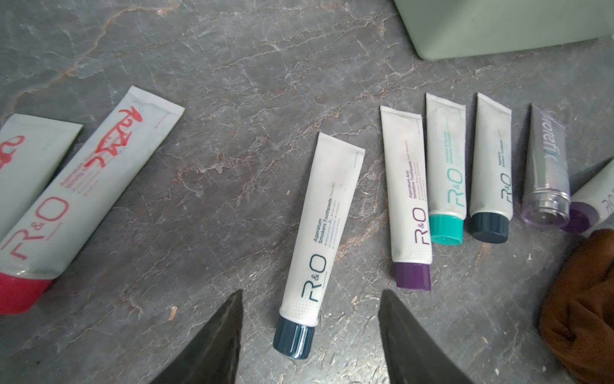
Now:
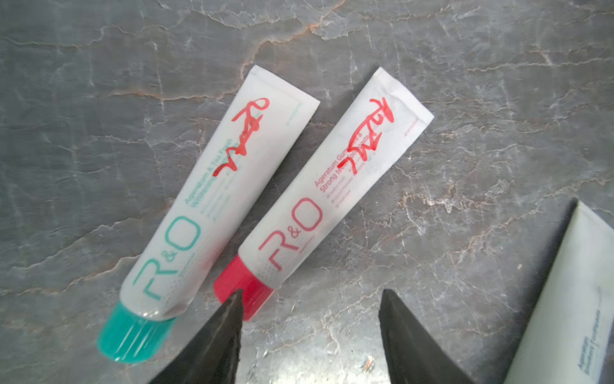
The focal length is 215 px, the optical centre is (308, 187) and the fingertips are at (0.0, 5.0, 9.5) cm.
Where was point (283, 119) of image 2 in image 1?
[39, 147]
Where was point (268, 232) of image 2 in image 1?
[12, 234]
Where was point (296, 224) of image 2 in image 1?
[39, 219]
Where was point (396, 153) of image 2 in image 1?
[151, 142]
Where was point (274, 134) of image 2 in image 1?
[30, 160]
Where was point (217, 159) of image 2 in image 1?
out of view
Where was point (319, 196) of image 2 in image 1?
[64, 192]
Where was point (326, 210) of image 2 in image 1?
[72, 200]
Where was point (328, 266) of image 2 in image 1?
[118, 249]
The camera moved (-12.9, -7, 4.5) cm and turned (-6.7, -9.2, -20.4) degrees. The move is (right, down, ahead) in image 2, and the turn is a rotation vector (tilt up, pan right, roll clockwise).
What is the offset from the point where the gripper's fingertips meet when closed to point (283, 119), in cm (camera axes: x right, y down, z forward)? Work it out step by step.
In image 1: (39, 147)
Lens distortion: small
Without the rotation = (39, 147) rotated by (6.7, 9.2, 20.4) degrees = (132, 52)
Disparity in x = 132 - 283 = -151 px
Pixels from centre = 132 - 308 = -176 px
Depth = (focal length * move right - pixels from centre * move ahead) / disparity = (215 * (-12.9) - (-176) * 4.5) / (-151) = (-2773.5 - (-792)) / (-151) = -1981.5 / (-151) = 13.1 cm
Right of the camera: about -1.5 cm
Down from the camera: about -3.9 cm
From the fingertips = (right, down, depth) - fingertips = (-1.5, -3.9, 13.1) - (0.0, 5.0, 9.5) = (-1.5, -8.9, 3.6) cm
Between the fingers? no
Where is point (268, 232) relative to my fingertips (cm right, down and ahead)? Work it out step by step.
In image 1: (12, 234)
Lens distortion: small
Without the rotation = (12, 234) rotated by (6.7, 9.2, 20.4) degrees = (98, 120)
Disparity in x = 98 - 268 = -170 px
Pixels from centre = 98 - 308 = -210 px
Depth = (focal length * move right - pixels from centre * move ahead) / disparity = (215 * (-12.9) - (-210) * 4.5) / (-170) = (-2773.5 - (-945)) / (-170) = -1828.5 / (-170) = 10.8 cm
Right of the camera = (x - centre x) * depth / focal length = (268 - 308) * 10.8 / 215 = -2.0 cm
Down from the camera = (y - centre y) * depth / focal length = (232 - 187) * 10.8 / 215 = 2.3 cm
From the fingertips = (right, down, depth) - fingertips = (-2.0, 2.3, 10.8) - (0.0, 5.0, 9.5) = (-2.0, -2.7, 1.3) cm
Between the fingers? no
